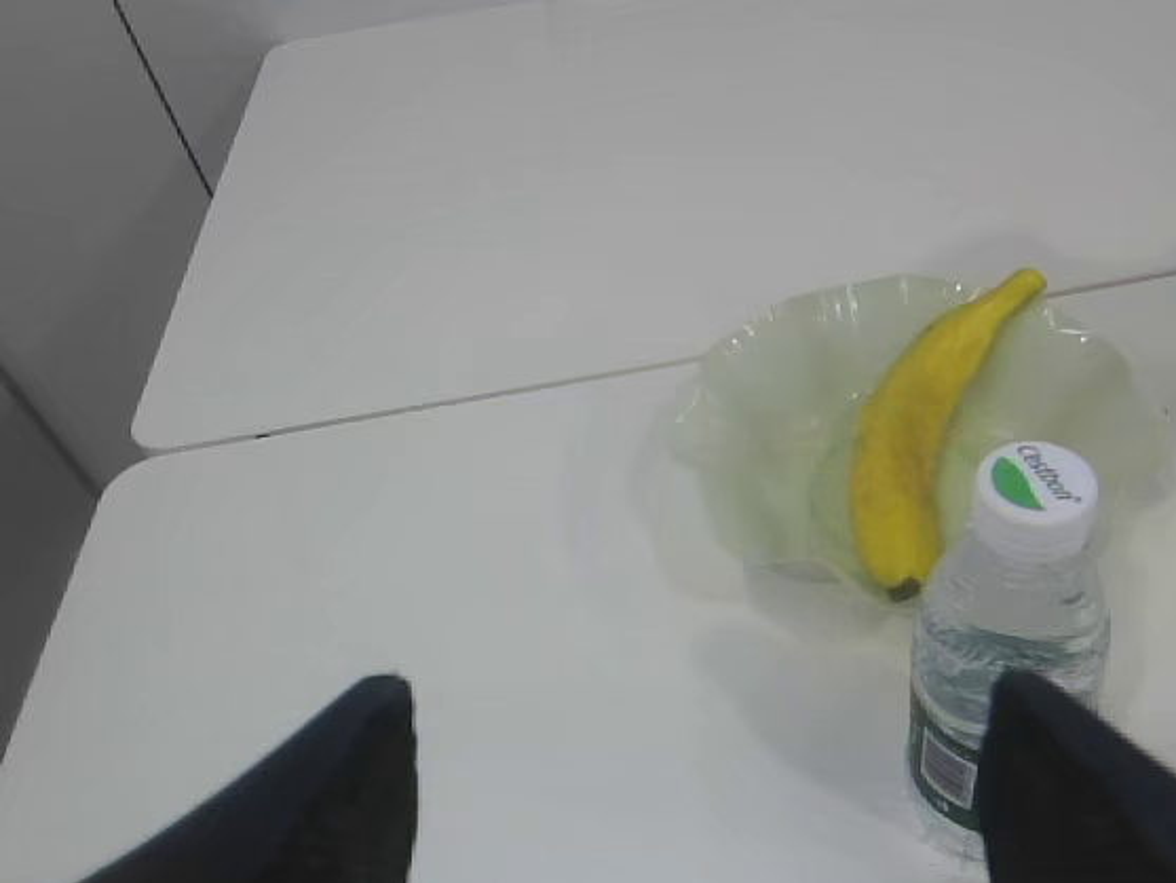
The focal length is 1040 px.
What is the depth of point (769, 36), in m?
0.92
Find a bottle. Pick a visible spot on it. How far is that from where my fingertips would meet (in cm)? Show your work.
Where the fingertips would meet: at (697, 748), depth ≈ 12.0 cm
Bottle: at (1010, 600), depth ≈ 29.8 cm
Forward = object depth − fingertip depth = 29.8 − 12.0 = 17.8 cm
Right of the fingertips ≈ 9.3 cm
Down from the fingertips ≈ 0.4 cm
Distance = √(forward² + right² + down²) = √(17.8² + 9.3² + 0.4²) = 20.1 cm
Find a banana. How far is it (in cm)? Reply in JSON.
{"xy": [902, 423], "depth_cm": 49.4}
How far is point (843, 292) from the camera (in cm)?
56.3
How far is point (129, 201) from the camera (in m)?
1.14
